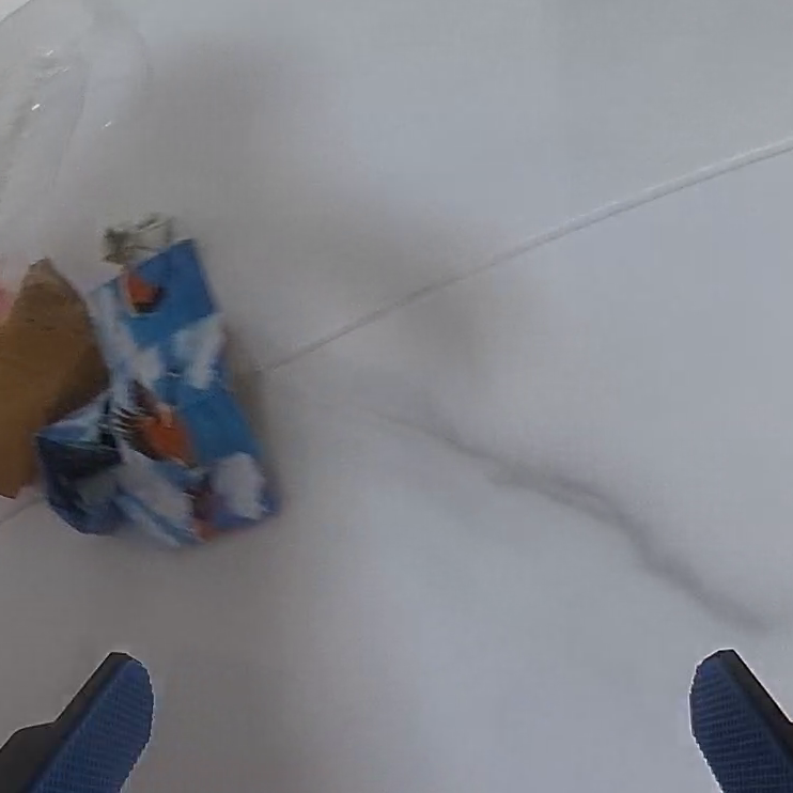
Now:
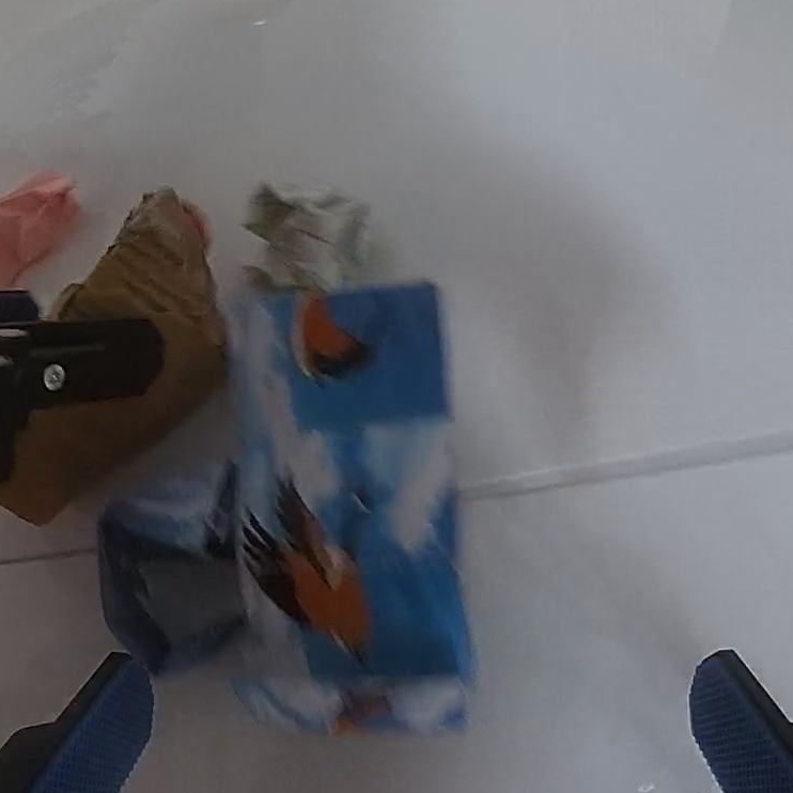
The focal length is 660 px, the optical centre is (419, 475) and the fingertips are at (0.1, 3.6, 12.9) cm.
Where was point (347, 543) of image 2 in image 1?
[171, 398]
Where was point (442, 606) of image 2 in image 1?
[227, 412]
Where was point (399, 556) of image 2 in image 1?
[197, 393]
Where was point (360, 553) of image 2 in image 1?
[178, 400]
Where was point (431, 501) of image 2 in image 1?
[210, 357]
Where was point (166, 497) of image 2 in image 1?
[72, 416]
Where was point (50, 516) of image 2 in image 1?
[21, 484]
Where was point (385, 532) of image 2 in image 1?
[189, 384]
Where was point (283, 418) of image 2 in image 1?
[128, 346]
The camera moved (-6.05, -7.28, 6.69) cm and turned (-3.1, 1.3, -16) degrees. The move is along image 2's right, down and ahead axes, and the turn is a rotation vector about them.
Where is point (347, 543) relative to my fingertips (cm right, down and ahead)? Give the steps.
Same point in image 1: (171, 398)
Lens distortion: small
Without the rotation = (171, 398) rotated by (3.1, -1.3, 16) degrees = (188, 292)
Disparity in y = 292 − 543 = -251 px
Pixels from centre = 292 − 475 = -183 px
Depth = (focal length × move down − pixels from centre × move ahead) / disparity = (660 × (-7.28) − (-183) × 6.69) / (-251) = (-4804.8 − (-1224.27)) / (-251) = -3580.53 / (-251) = 14.3 cm
Right of the camera = (x − centre x) × depth / focal length = (347 − 419) × 14.3 / 660 = -1.6 cm
Down from the camera = (y − centre y) × depth / focal length = (543 − 475) × 14.3 / 660 = 1.5 cm
Offset = (right, down, depth) − fingertips = (-1.6, 1.5, 14.3) − (0.1, 3.6, 12.9) = (-1.7, -2.1, 1.4) cm
Between the fingers? no
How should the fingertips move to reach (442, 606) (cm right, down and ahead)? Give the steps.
Same point in image 1: (227, 412)
Lens distortion: small
Without the rotation = (227, 412) rotated by (3.1, -1.3, 16) degrees = (239, 322)
Disparity in y = 322 − 606 = -284 px
Pixels from centre = 322 − 475 = -153 px
Depth = (focal length × move down − pixels from centre × move ahead) / disparity = (660 × (-7.28) − (-153) × 6.69) / (-284) = (-4804.8 − (-1023.57)) / (-284) = -3781.23 / (-284) = 13.3 cm
Right of the camera = (x − centre x) × depth / focal length = (442 − 419) × 13.3 / 660 = 0.5 cm
Down from the camera = (y − centre y) × depth / focal length = (606 − 475) × 13.3 / 660 = 2.6 cm
Offset = (right, down, depth) − fingertips = (0.5, 2.6, 13.3) − (0.1, 3.6, 12.9) = (0.4, -1.0, 0.4) cm
Between the fingers? maybe
